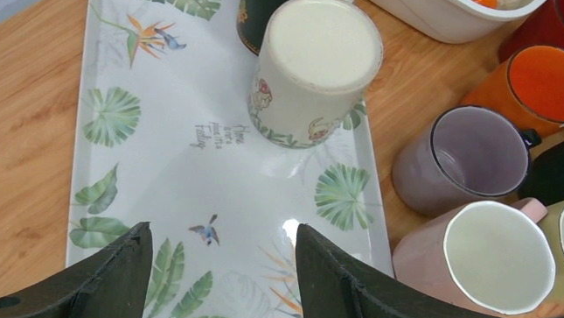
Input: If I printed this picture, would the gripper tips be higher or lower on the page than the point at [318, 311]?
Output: Higher.
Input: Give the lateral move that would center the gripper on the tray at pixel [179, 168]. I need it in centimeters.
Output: Left: 4.7 cm.
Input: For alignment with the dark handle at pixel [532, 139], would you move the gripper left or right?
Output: Right.
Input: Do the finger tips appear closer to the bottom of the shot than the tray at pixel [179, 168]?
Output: Yes.
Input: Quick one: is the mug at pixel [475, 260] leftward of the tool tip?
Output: No.
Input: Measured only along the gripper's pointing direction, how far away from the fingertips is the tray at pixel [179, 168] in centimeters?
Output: Around 18.1 cm.
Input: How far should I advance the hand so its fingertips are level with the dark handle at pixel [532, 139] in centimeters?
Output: Around 17.6 cm.
